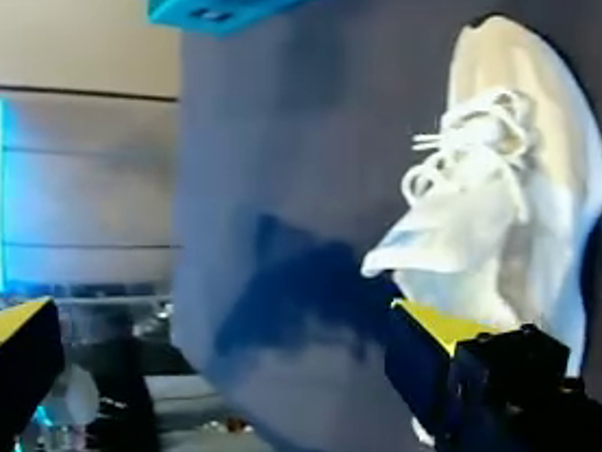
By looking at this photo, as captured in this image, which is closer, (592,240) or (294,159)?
(592,240)

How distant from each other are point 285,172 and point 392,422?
1.112 feet

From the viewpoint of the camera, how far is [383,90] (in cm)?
43.9

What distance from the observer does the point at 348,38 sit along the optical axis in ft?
1.552

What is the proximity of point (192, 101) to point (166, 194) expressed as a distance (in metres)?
1.334

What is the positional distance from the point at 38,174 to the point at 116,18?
827mm

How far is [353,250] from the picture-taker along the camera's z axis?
49.5 cm

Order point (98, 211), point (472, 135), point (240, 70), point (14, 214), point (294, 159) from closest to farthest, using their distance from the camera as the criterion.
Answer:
1. point (472, 135)
2. point (294, 159)
3. point (240, 70)
4. point (14, 214)
5. point (98, 211)

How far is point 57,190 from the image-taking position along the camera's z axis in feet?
5.892

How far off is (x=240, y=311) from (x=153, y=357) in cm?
165.5

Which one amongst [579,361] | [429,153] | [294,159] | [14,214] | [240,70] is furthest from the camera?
[14,214]

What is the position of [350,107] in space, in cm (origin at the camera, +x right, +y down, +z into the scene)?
(5.6, -12.6, 48.3)

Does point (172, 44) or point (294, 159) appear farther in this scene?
point (172, 44)

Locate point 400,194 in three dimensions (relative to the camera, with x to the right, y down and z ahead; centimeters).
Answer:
(9.6, -2.8, 43.4)

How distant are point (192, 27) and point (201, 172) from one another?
278mm

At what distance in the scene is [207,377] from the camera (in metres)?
0.851

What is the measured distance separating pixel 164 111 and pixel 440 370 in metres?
2.076

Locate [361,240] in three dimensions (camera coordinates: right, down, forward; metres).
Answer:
(0.065, 0.016, 0.484)

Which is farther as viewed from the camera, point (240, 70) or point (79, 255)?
point (79, 255)

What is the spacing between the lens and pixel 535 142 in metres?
0.255

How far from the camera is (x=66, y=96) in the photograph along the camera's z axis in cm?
171.3

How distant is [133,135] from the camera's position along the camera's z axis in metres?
1.935

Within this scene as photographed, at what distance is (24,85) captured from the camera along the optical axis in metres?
1.588
